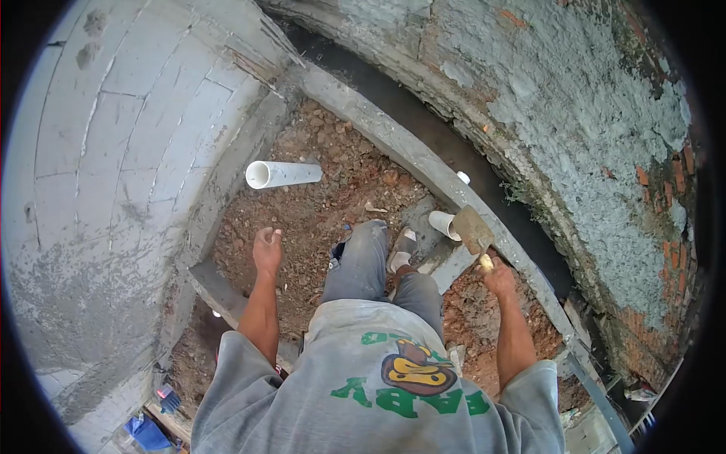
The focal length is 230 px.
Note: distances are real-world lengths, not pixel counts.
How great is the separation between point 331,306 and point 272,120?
0.92 m

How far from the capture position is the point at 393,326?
454mm

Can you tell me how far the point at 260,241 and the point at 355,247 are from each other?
0.24 metres

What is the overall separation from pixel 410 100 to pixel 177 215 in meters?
1.61

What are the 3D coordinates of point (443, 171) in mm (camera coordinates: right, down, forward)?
(371, -213, 941)

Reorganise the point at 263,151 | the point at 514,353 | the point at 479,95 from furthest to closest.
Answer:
the point at 263,151, the point at 479,95, the point at 514,353

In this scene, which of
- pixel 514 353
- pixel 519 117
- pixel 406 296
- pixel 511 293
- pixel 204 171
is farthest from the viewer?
pixel 204 171

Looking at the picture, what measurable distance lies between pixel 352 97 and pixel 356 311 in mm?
883

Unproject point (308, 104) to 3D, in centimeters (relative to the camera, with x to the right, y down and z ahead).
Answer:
(-24.7, -59.9, 107.4)

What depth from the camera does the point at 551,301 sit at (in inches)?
37.05

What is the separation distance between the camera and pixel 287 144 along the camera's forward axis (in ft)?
3.85

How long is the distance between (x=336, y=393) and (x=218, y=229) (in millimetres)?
1365

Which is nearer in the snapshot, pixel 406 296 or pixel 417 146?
pixel 406 296

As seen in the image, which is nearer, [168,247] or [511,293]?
[511,293]

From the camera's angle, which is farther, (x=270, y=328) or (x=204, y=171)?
(x=204, y=171)

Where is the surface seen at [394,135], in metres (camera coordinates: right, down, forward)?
(0.160, -0.364, 0.934)

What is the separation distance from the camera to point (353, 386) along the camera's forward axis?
20.6 centimetres

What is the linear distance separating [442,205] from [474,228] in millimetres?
522

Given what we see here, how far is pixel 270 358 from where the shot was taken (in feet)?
1.09

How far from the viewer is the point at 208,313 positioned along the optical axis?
1.81 metres

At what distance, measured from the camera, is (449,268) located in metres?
1.01

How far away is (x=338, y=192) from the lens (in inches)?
49.09

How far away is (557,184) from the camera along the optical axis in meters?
0.88
